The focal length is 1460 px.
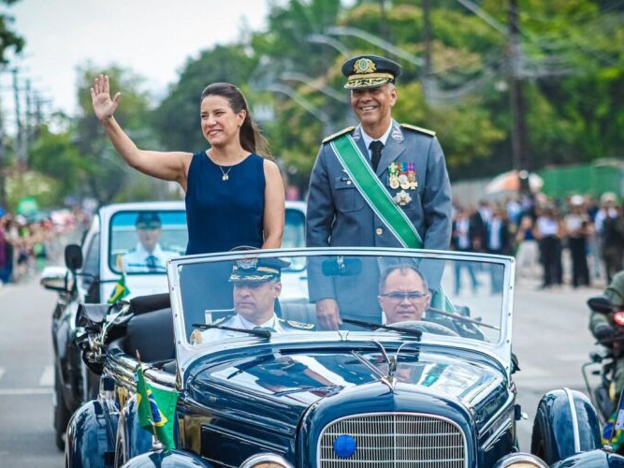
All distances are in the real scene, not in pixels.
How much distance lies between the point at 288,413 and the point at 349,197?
7.88ft

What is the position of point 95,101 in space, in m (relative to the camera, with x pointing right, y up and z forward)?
(-1.07, 0.65, 7.21)

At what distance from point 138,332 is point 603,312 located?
3192 millimetres

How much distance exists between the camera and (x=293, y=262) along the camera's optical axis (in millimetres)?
6207

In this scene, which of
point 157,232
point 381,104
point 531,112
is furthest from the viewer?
point 531,112

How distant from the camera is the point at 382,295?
19.9 feet

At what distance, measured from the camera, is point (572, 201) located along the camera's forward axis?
32502 mm

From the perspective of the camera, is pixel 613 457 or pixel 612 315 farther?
pixel 612 315

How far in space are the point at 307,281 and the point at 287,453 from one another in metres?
1.01

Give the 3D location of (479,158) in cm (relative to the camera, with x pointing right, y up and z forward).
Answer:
(901, 405, 7869)

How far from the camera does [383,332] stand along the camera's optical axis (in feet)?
19.7

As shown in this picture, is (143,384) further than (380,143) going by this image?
No

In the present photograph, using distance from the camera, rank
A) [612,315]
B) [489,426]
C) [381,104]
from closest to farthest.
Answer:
[489,426], [381,104], [612,315]

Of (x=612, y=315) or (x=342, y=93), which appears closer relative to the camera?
(x=612, y=315)

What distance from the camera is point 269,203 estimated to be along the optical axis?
7.32 m

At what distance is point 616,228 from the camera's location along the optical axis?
29361 mm

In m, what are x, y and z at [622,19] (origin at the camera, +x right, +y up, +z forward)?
(10.15, 7.02, 47.78)

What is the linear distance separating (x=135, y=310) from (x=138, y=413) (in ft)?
4.64

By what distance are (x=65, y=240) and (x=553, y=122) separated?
82.1ft

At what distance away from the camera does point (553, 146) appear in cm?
7475

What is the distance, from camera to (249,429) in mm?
5496

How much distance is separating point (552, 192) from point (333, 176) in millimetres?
48640

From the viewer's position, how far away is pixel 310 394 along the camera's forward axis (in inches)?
211
